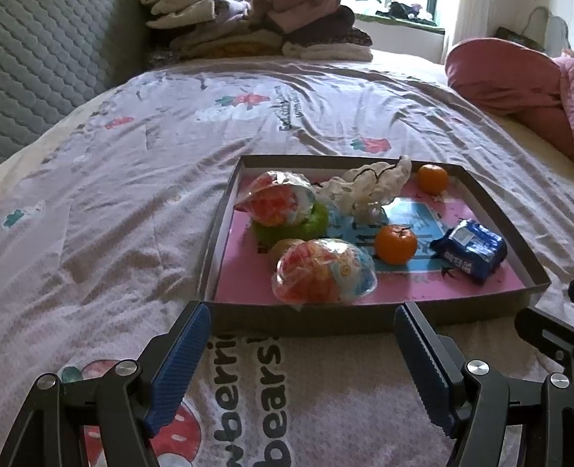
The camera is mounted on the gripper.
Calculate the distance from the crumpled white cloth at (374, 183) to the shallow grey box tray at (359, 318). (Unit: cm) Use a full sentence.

A string stretched from the crumpled white cloth at (374, 183) to the shallow grey box tray at (359, 318) would measure 14.1 centimeters.

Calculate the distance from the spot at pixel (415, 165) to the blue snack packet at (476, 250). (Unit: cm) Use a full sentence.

A string stretched from the spot at pixel (415, 165) to the blue snack packet at (476, 250) would measure 16.5 centimeters.

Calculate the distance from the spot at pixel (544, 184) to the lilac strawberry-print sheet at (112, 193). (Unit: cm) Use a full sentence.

A string stretched from the spot at pixel (544, 184) to the lilac strawberry-print sheet at (112, 193) would measure 65.8 centimeters.

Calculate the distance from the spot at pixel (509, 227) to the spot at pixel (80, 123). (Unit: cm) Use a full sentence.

A string stretched from the spot at pixel (509, 227) to the spot at pixel (80, 123) would measure 78.6 centimeters.

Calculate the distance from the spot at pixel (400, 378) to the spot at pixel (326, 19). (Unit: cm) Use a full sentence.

A string stretched from the spot at pixel (400, 378) to the spot at pixel (326, 19) would measure 123.8 centimeters.

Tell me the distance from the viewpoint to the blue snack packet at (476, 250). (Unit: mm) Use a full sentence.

The blue snack packet at (476, 250) sits 238 millimeters from the camera.

